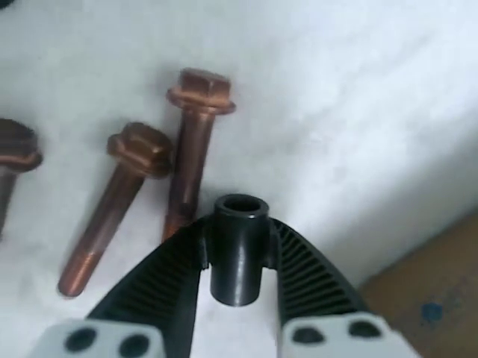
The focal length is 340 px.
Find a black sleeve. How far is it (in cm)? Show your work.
Location: (239, 257)
Opposite edges: (235, 306), (247, 194)
Size in the image = √((247 - 235)² + (306 - 194)²) = 113 px
Physical size ≈ 3.9 cm
Depth = focal length · physical size / size in the image = 340 · 3.9 / 113 = 11.7 cm
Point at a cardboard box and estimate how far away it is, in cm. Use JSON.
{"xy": [433, 297], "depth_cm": 11.3}
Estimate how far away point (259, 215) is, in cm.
11.0
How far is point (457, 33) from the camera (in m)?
0.106
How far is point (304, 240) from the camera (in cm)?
11.1
